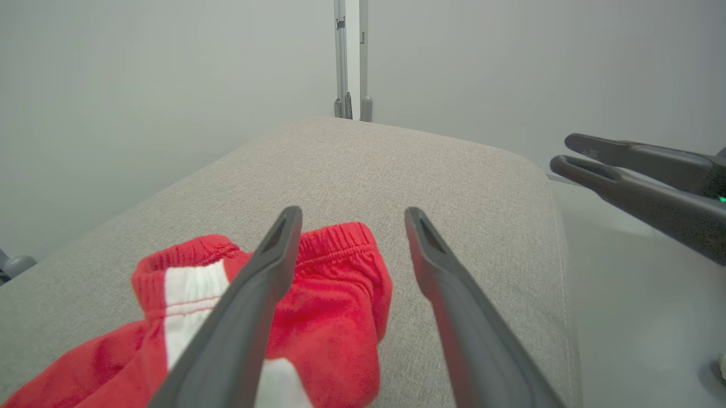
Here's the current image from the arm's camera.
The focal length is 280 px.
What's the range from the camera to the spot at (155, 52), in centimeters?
53.2
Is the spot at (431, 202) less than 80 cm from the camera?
Yes.
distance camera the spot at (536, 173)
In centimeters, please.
41.4
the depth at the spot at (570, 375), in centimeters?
19.4
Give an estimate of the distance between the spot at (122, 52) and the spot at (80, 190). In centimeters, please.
26.4
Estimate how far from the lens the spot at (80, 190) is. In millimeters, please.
487
